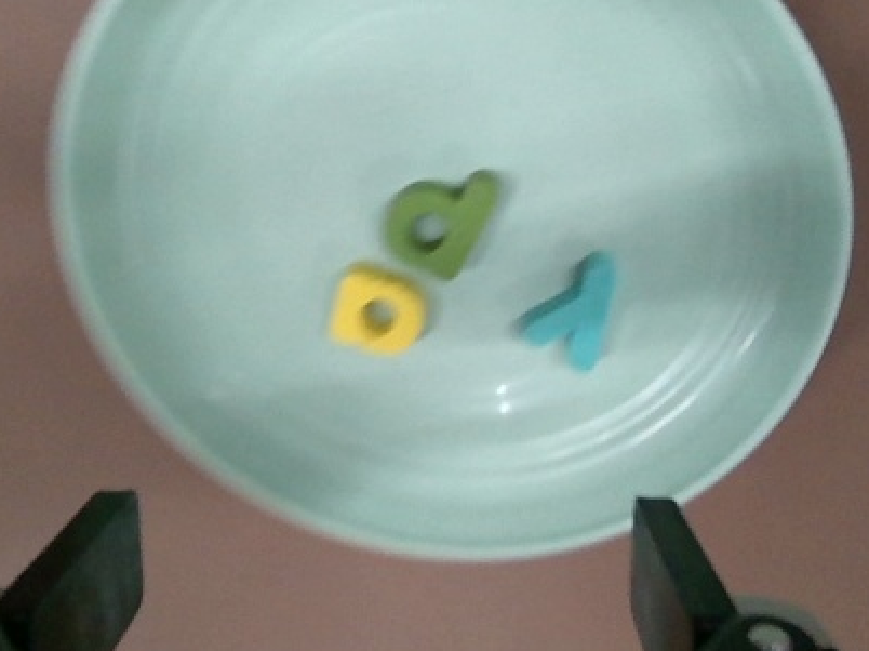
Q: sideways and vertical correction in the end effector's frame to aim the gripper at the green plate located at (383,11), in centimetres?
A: left: 0.5 cm, up: 10.3 cm
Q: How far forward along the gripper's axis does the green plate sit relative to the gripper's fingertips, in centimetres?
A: 5.6 cm
